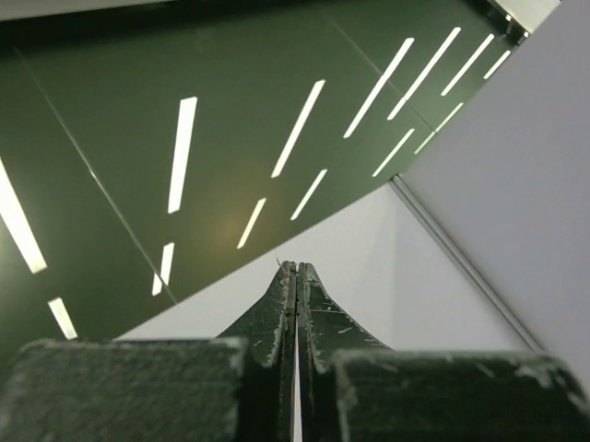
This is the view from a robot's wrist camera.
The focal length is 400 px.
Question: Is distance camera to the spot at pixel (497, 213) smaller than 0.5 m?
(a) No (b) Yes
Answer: a

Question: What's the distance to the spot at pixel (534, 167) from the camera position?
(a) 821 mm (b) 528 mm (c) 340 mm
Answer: a

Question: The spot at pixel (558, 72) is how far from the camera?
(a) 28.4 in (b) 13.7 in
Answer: a

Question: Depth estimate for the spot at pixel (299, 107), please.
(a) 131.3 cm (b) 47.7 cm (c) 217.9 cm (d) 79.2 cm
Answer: c

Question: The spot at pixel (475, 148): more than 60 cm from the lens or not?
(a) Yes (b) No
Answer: a

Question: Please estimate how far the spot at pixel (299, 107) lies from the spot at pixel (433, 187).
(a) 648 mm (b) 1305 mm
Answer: b

